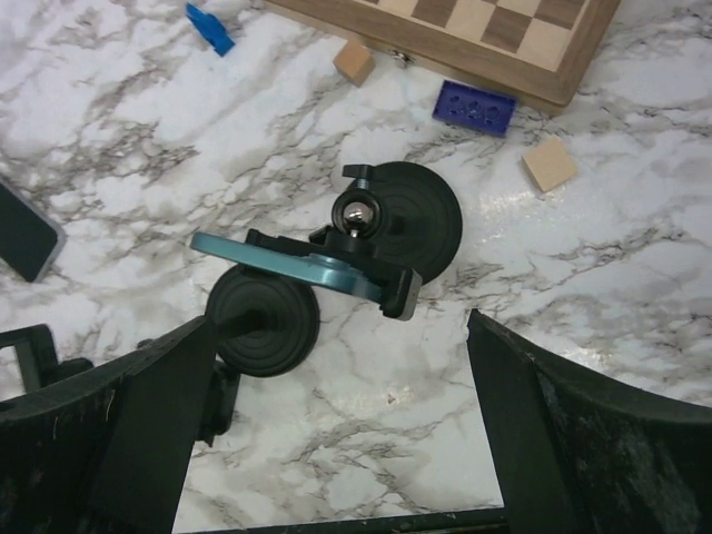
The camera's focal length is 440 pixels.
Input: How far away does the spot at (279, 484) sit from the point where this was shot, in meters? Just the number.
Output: 0.422
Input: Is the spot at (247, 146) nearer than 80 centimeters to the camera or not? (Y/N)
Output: Y
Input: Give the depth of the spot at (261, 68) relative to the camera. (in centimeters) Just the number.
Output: 41.4
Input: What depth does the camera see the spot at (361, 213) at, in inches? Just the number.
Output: 8.6
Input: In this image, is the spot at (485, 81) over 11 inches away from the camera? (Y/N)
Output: Y
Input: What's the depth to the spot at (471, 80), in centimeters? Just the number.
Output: 36.2
